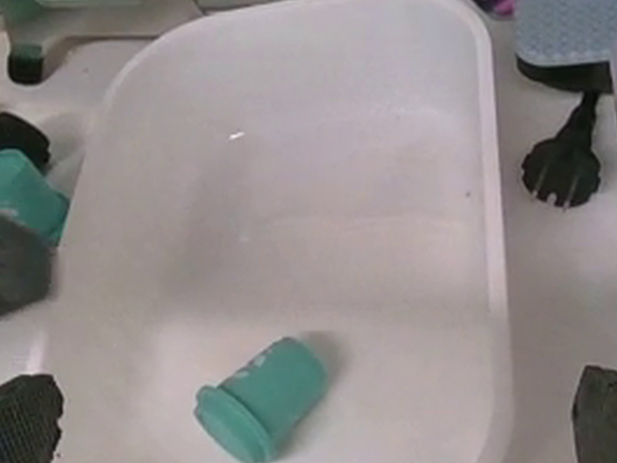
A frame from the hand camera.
> Tell which is farther away: the spot at <497, 368> or the spot at <436, 66>. Use a full sentence.
In this photo, of the spot at <497, 368> and the spot at <436, 66>, the more distant one is the spot at <436, 66>.
> Tell which is farther away: the spot at <231, 254> or the spot at <417, 457>. Use a full sentence.
In this photo, of the spot at <231, 254> and the spot at <417, 457>, the more distant one is the spot at <231, 254>.
> Tell which is farther away: the spot at <140, 419> or the spot at <238, 1>. Use a full sentence.
In this photo, of the spot at <140, 419> and the spot at <238, 1>, the more distant one is the spot at <238, 1>.
> Tell me how far into the scene the spot at <261, 12> sits, measured from the camera. (Unit: inches) Use a full sentence.
The camera sees the spot at <261, 12> at a depth of 15.8 in.
> Let me check the distance from the spot at <436, 66> to the spot at <497, 368>. (Unit: inches) Use a full sentence.
The direct distance between the spot at <436, 66> and the spot at <497, 368> works out to 6.7 in.
